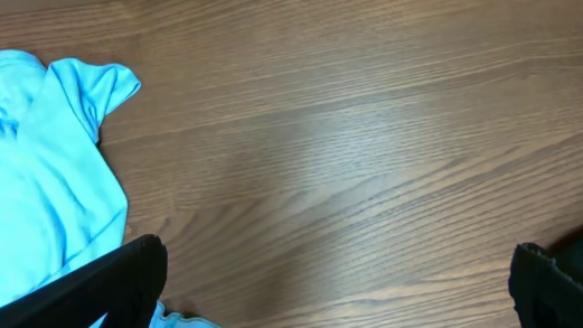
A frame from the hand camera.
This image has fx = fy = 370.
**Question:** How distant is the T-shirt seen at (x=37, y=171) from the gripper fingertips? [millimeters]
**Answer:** 395 millimeters.

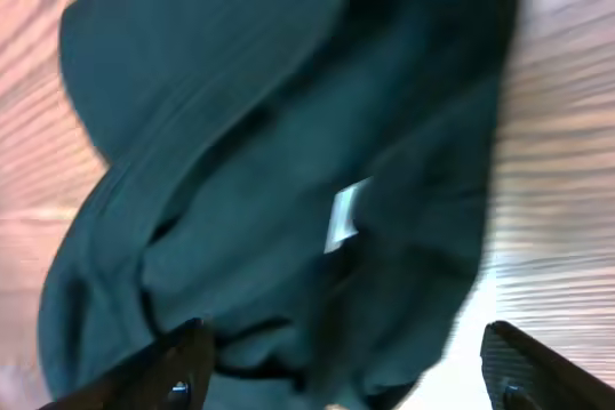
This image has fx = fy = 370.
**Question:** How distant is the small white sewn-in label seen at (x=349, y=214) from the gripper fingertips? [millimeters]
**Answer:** 105 millimeters.

